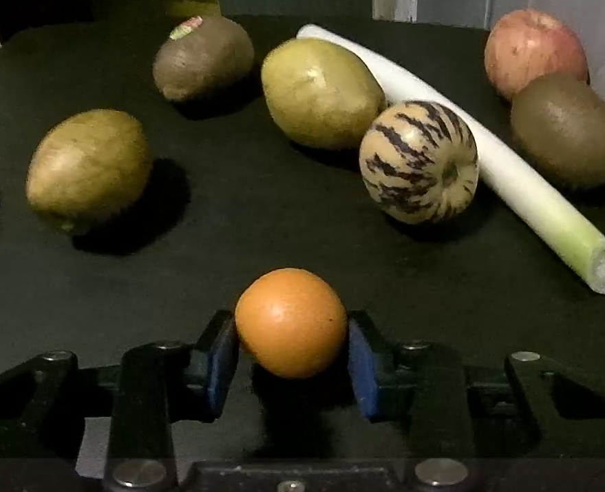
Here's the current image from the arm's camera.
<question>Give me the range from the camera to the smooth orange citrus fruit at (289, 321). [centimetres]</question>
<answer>13.4 centimetres</answer>
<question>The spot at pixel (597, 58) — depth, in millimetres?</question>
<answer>249 millimetres</answer>
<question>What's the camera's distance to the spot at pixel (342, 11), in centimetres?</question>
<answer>99.8 centimetres</answer>
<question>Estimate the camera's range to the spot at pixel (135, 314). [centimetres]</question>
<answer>20.3 centimetres</answer>
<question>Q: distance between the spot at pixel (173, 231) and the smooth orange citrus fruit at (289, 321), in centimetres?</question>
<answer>11.6 centimetres</answer>
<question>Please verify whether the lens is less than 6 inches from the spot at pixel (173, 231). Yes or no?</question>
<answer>no</answer>
